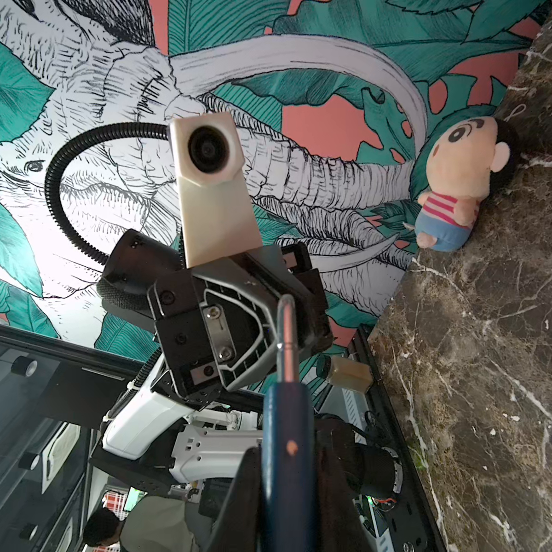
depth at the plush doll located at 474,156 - 39.1 centimeters.
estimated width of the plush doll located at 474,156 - 9.3 centimeters.
